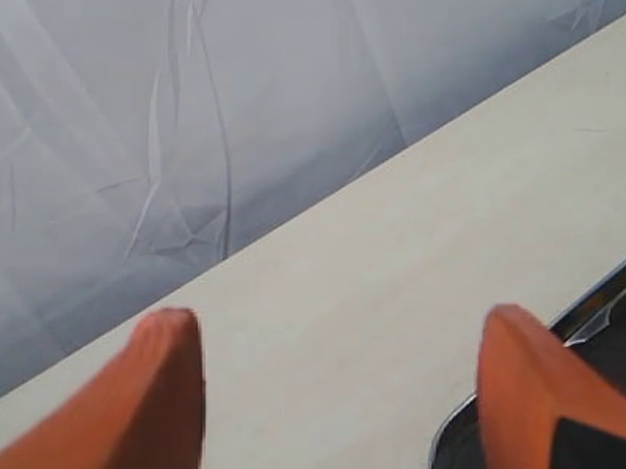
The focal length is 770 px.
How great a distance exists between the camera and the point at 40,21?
623 mm

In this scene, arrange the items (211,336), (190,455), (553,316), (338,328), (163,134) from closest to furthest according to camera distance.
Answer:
(190,455), (553,316), (338,328), (211,336), (163,134)

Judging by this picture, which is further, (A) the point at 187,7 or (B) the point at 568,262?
(A) the point at 187,7

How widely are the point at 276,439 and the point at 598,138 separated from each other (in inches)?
14.64

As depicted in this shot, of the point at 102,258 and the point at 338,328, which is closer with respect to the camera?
the point at 338,328

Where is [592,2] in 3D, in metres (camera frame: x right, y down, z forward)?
(0.320, -0.266, 0.863)

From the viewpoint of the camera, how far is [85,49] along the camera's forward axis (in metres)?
0.650

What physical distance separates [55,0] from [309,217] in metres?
0.291

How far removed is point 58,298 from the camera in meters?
0.728

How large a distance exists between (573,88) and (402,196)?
20.8cm

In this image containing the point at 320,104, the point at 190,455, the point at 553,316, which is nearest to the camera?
the point at 190,455

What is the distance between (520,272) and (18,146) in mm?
424

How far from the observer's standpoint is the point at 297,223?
73.1 centimetres

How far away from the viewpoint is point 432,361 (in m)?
0.525

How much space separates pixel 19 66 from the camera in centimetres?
63.3

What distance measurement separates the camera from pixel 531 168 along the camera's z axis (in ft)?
2.164

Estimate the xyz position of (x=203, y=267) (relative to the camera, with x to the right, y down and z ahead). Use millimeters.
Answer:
(-111, 33, 789)

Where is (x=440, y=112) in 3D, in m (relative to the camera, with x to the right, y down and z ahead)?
(0.140, -0.134, 0.838)

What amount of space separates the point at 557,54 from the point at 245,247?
43.4 centimetres

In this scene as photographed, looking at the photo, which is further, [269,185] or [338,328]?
[269,185]

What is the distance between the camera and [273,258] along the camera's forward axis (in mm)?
695

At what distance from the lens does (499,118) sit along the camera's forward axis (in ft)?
2.467
